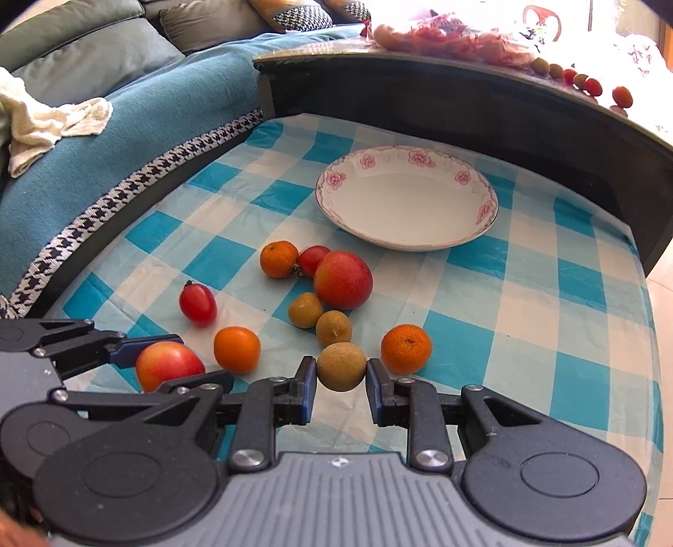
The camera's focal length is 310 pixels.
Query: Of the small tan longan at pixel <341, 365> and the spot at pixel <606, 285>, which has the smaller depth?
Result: small tan longan at pixel <341, 365>
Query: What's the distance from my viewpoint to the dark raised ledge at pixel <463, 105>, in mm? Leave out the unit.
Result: 307
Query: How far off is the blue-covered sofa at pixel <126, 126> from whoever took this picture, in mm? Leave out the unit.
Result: 270
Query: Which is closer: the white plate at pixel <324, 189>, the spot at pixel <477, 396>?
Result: spot at pixel <477, 396>
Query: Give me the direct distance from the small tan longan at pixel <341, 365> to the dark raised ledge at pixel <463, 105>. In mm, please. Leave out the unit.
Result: 343
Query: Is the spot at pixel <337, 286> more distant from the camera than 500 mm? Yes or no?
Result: no
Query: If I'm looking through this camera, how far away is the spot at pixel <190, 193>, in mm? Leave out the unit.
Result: 360
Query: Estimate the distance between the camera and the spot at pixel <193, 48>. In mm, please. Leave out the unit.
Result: 810
